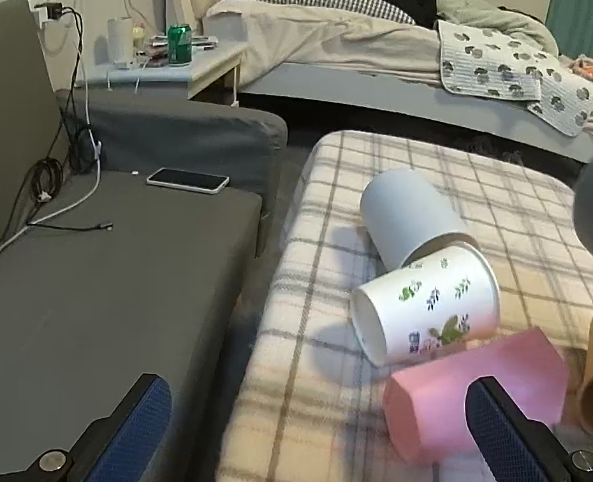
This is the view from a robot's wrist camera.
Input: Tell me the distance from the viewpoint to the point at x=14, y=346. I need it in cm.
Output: That's 44 centimetres.
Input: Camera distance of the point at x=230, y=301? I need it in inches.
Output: The camera is 23 inches from the point at x=230, y=301.
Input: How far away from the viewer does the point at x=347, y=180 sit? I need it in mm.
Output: 428 millimetres.
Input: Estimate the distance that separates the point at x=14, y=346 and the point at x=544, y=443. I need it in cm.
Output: Best guess: 60 centimetres.
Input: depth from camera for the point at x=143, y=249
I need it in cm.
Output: I'd estimate 61 centimetres.
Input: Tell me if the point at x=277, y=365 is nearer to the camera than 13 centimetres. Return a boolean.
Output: False
